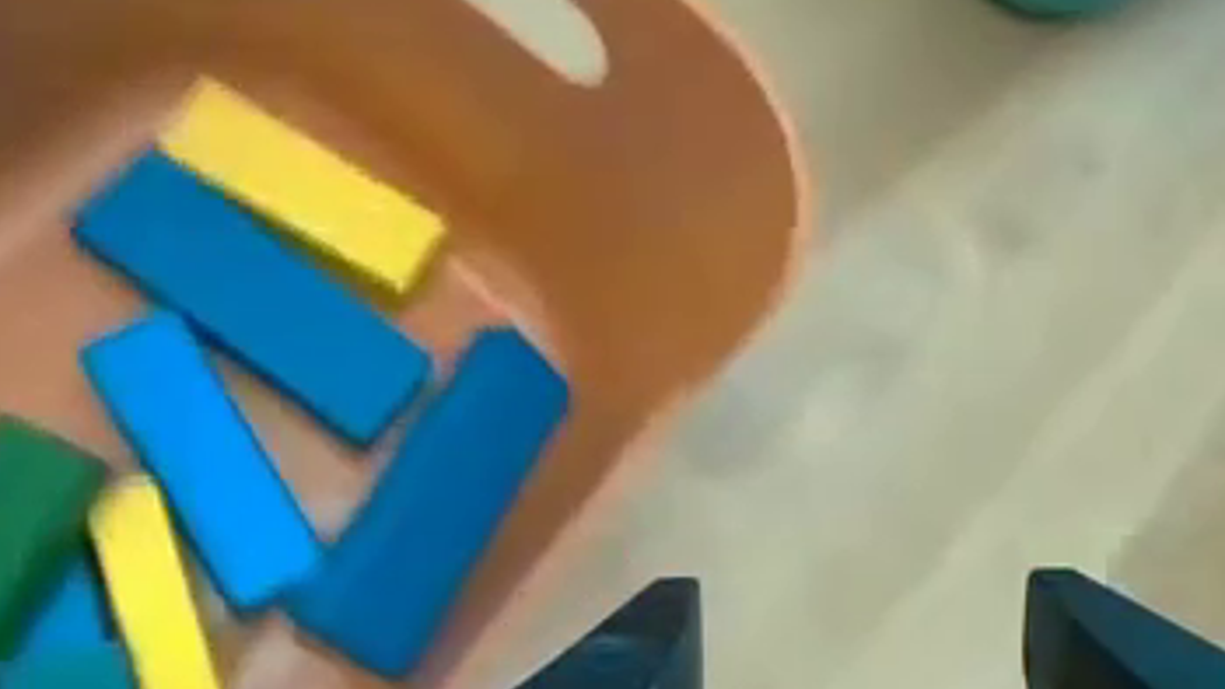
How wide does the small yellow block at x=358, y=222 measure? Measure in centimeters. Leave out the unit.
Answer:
2.5
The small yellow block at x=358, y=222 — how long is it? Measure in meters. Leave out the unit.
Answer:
0.073
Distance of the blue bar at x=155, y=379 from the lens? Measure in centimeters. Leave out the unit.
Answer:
26.7
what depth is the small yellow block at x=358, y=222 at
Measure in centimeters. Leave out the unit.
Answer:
29.8
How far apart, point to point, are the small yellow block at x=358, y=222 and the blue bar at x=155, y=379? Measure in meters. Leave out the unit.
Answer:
0.065
